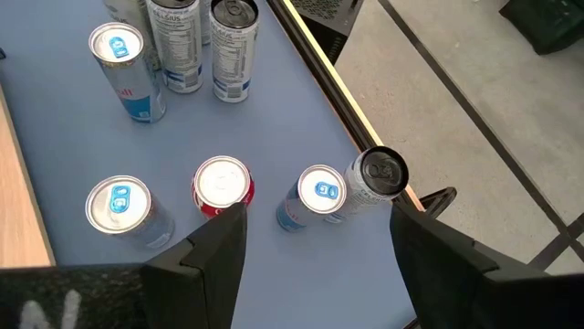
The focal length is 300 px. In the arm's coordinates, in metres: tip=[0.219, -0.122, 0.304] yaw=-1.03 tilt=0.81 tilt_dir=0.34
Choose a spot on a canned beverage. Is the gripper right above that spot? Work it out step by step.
Canned beverage: pixel (116, 41)
Where the gripper would land: (255, 276)
Error right in the image: about -0.174 m
Error up in the image: about 0.218 m
Image right, in the arm's axes = (cos(yaw), sin(yaw)) = (cos(-1.03), sin(-1.03)) = (0.515, -0.857)
Image up, in the arm's axes = (-sin(yaw), cos(yaw)) = (0.857, 0.515)
Move = error right * image right + error up * image up = -0.174 * (0.515, -0.857) + 0.218 * (0.857, 0.515) = (0.097, 0.261) m
Target = tip + move = (0.219, -0.122) + (0.097, 0.261) = (0.316, 0.139) m
Distance to move = sqrt(0.097^2 + 0.261^2) = 0.278 m
Lined up (within 0.02 m)? 0.278 >= 0.02, so no
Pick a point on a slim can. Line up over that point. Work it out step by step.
Slim can: pixel (175, 16)
Where the gripper would land: (255, 276)
Error right in the image: about -0.118 m
Error up in the image: about 0.254 m
Image right, in the arm's axes = (cos(yaw), sin(yaw)) = (cos(-1.03), sin(-1.03)) = (0.515, -0.857)
Image up, in the arm's axes = (-sin(yaw), cos(yaw)) = (0.857, 0.515)
Move = error right * image right + error up * image up = -0.118 * (0.515, -0.857) + 0.254 * (0.857, 0.515) = (0.157, 0.232) m
Target = tip + move = (0.219, -0.122) + (0.157, 0.232) = (0.376, 0.110) m
Distance to move = sqrt(0.157^2 + 0.232^2) = 0.280 m
Lined up to begin with (within 0.02 m)? 0.280 >= 0.02, so no
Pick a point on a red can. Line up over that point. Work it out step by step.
Red can: pixel (222, 184)
Where the gripper would land: (255, 276)
Error right in the image: about -0.048 m
Error up in the image: about 0.077 m
Image right, in the arm's axes = (cos(yaw), sin(yaw)) = (cos(-1.03), sin(-1.03)) = (0.515, -0.857)
Image up, in the arm's axes = (-sin(yaw), cos(yaw)) = (0.857, 0.515)
Move = error right * image right + error up * image up = -0.048 * (0.515, -0.857) + 0.077 * (0.857, 0.515) = (0.041, 0.081) m
Target = tip + move = (0.219, -0.122) + (0.041, 0.081) = (0.260, -0.041) m
Distance to move = sqrt(0.041^2 + 0.081^2) = 0.091 m
Lined up to begin with (within 0.02 m)? 0.091 >= 0.02, so no
